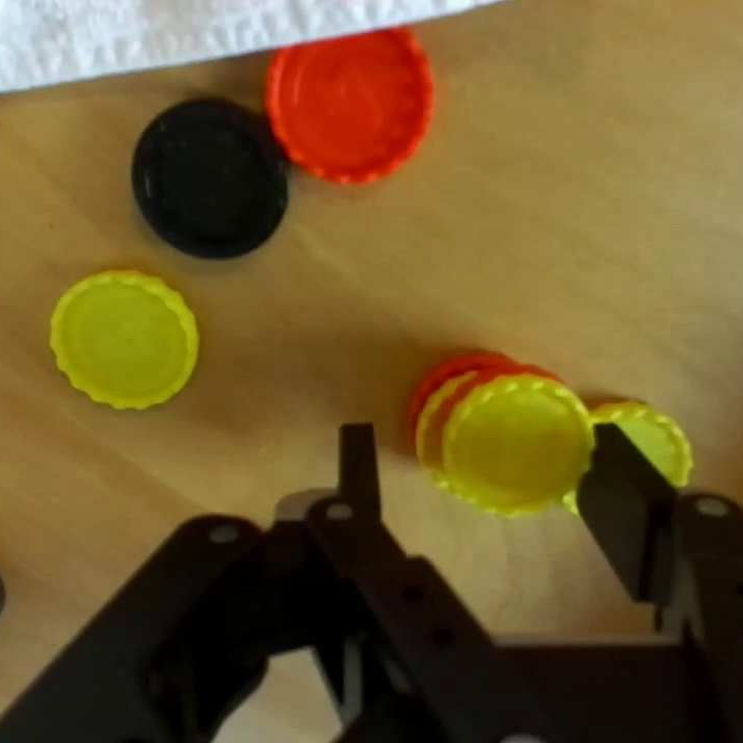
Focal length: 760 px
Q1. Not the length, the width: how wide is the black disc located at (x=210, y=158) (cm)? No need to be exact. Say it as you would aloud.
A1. Three centimetres

